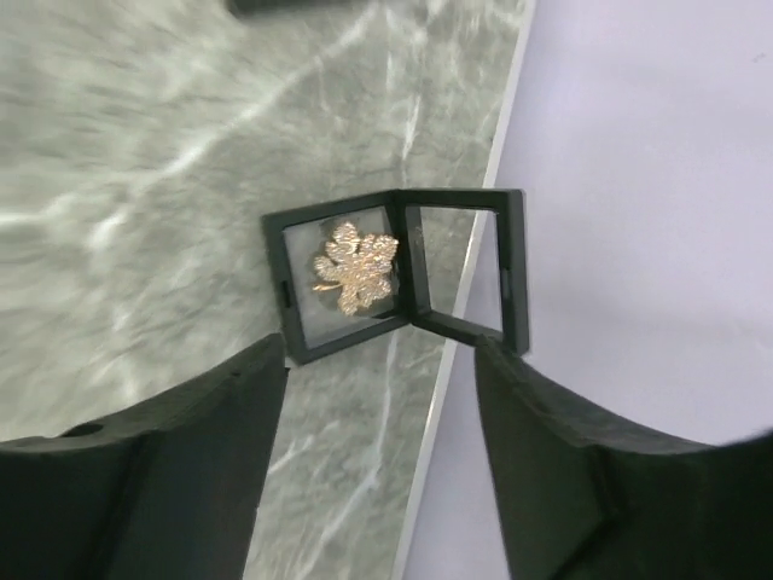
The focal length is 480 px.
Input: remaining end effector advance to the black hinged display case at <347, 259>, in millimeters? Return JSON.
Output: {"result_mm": 76}
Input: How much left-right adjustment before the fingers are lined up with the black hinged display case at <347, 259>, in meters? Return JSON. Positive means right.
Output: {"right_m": -0.019}
